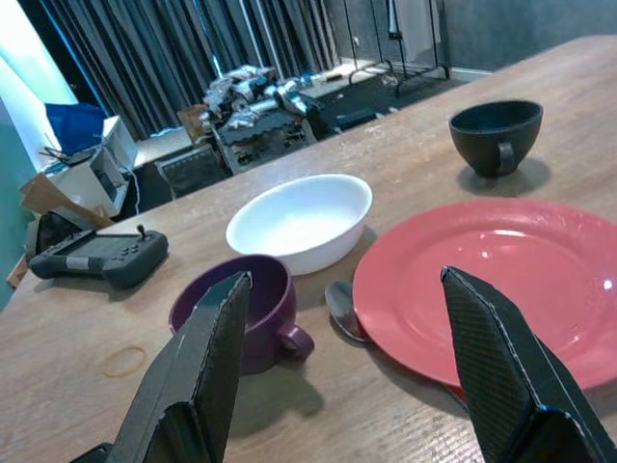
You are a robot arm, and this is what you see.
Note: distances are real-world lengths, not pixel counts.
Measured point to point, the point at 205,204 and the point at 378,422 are 19.0 in apart.
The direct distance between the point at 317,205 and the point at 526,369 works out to 16.1 in.
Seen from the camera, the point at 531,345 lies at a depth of 2.9 in.
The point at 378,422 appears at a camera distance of 9.8 in.
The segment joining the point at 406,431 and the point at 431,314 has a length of 3.7 in.
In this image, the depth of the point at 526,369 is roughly 2.7 in.
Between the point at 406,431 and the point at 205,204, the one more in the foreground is the point at 406,431.
